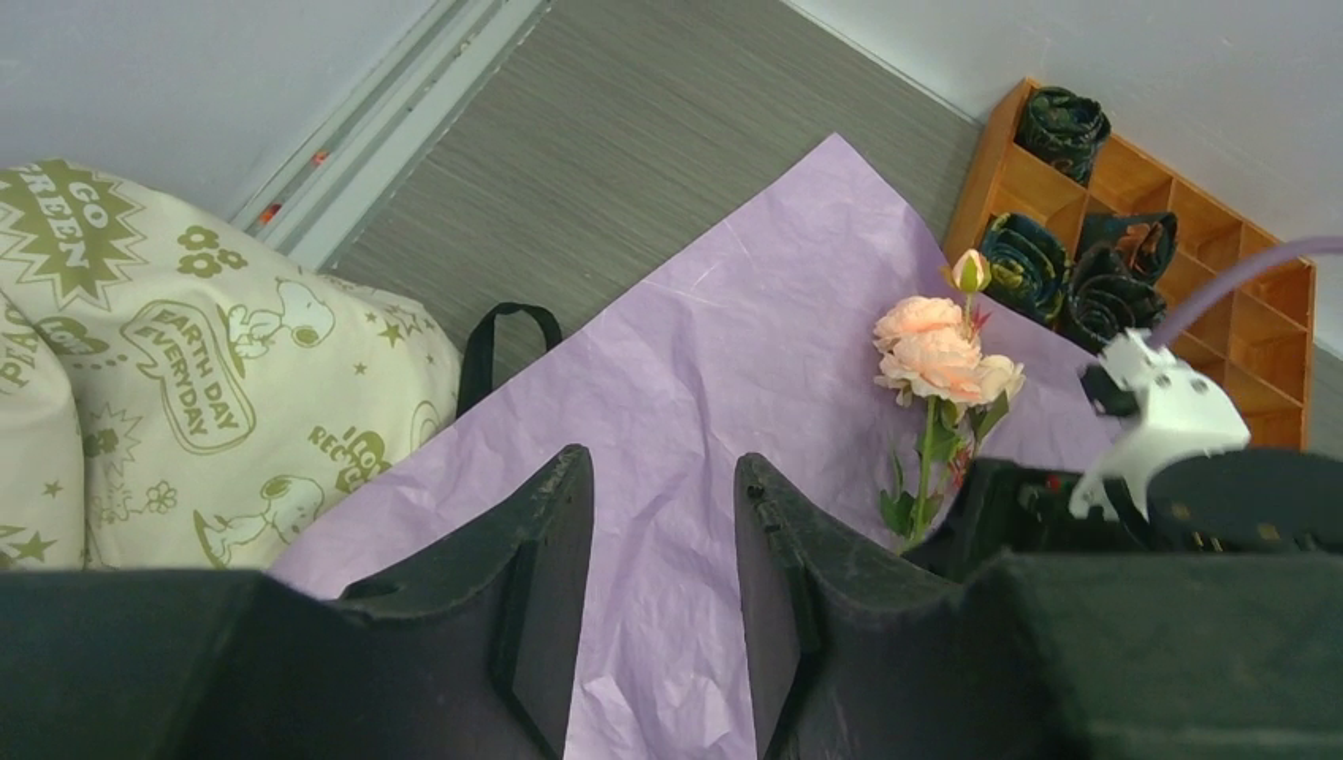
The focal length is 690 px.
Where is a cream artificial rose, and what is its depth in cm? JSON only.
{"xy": [920, 315], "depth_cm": 49.5}
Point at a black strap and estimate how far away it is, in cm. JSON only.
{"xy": [477, 357], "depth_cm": 40.7}
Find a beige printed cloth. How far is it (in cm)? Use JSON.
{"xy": [225, 380], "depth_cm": 30.0}
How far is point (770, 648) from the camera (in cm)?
9.0
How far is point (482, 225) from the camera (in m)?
0.481
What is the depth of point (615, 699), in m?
0.342
